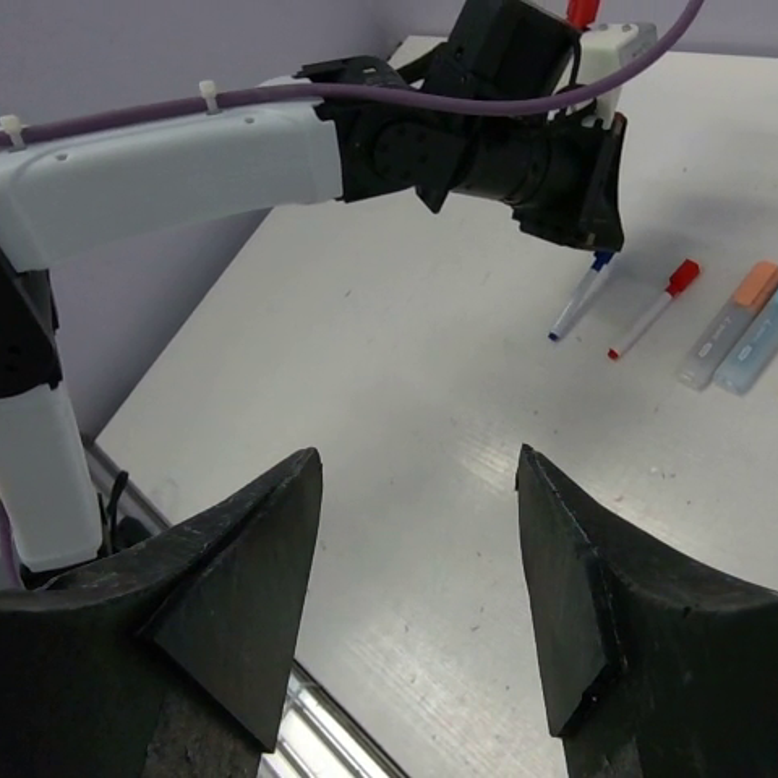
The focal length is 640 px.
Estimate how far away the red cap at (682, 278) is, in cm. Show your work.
Physical size ~ 3.3 cm
Edge pixels: (669, 294), (695, 263)
Apparent size = sqrt((695 - 669)**2 + (294 - 263)**2) = 40 px
Distance = focal length * physical size / apparent size = 640 * 3.3 / 40 = 52.8 cm
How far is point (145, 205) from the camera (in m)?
0.332
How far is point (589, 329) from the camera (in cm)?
55.5
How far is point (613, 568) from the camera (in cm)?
7.9
